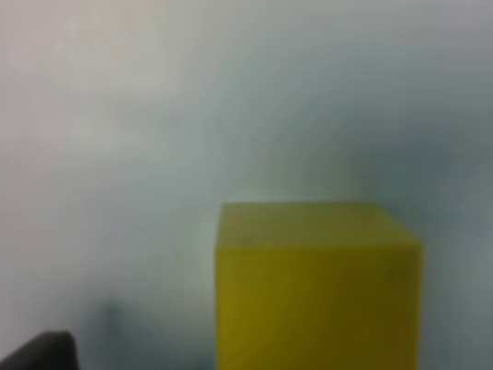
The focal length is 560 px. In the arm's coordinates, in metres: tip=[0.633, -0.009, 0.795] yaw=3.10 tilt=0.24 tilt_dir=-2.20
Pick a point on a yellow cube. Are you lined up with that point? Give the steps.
Yellow cube: pixel (319, 279)
Spot straight below the gripper: (301, 349)
Error right in the picture ≈ 0.002 m
Error up in the picture ≈ 0.016 m
Picture right, in the arm's axes = (cos(yaw), sin(yaw)) = (cos(3.10), sin(3.10)) = (-0.999, 0.042)
Picture up, in the arm's axes = (-sin(yaw), cos(yaw)) = (-0.042, -0.999)
Move = error right * picture right + error up * picture up = 0.002 * (-0.999, 0.042) + 0.016 * (-0.042, -0.999) = (-0.003, -0.016) m
New position = tip + move = (0.633, -0.009) + (-0.003, -0.016) = (0.630, -0.025) m
Length of the move = sqrt((-0.003)^2 + (-0.016)^2) = 0.016 m
Lined up (within 0.02 m)? 0.016 < 0.02, so yes
